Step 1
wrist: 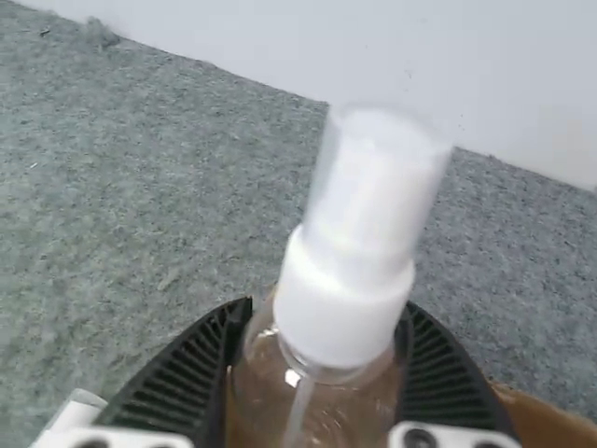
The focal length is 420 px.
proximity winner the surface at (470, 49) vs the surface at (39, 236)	the surface at (39, 236)
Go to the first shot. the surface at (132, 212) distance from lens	29.2 centimeters
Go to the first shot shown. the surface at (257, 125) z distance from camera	37.3 centimeters
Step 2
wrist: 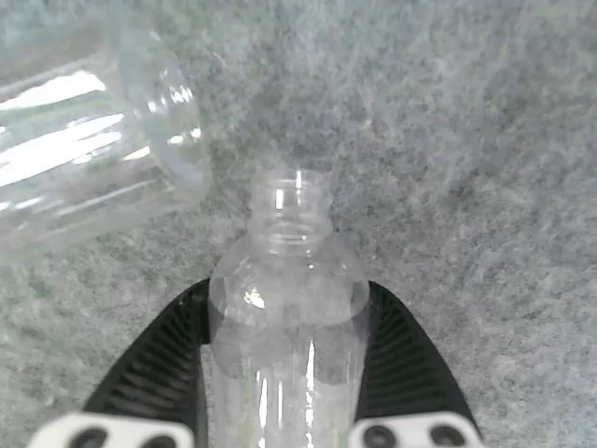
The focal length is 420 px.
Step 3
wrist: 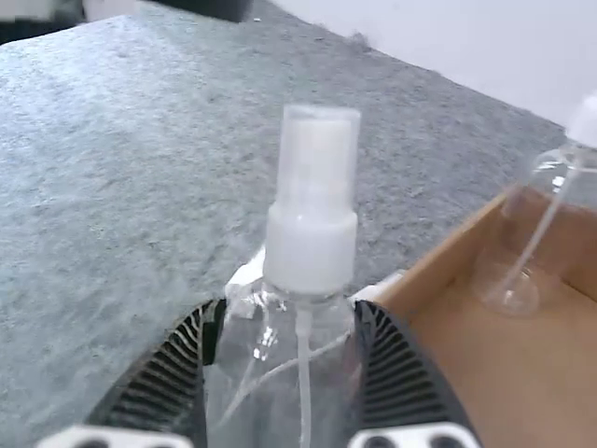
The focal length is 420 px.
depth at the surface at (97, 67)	45.6 centimeters
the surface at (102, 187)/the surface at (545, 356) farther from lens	the surface at (102, 187)
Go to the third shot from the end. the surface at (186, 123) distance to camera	36.2 centimeters
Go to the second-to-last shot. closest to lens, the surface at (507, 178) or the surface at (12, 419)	the surface at (507, 178)
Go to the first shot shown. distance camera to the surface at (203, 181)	32.2 centimeters
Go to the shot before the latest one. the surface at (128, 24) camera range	10.5 centimeters
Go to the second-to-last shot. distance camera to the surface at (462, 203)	12.3 centimeters
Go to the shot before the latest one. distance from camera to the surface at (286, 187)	11.7 centimeters
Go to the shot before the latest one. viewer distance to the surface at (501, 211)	12.4 centimeters
